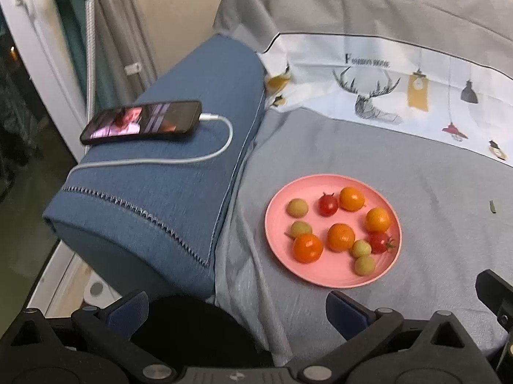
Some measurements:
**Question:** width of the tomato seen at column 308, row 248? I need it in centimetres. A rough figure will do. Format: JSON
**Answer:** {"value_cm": 4}

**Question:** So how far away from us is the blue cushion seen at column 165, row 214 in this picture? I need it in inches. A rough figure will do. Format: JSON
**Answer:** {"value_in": 11}

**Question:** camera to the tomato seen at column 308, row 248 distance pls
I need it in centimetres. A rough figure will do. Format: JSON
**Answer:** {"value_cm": 33}

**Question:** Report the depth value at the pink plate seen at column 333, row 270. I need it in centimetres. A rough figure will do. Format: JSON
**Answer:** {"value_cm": 34}

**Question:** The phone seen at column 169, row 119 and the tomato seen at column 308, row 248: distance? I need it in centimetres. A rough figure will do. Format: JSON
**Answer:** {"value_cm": 24}

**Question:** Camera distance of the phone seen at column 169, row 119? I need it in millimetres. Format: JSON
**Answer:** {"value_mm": 310}

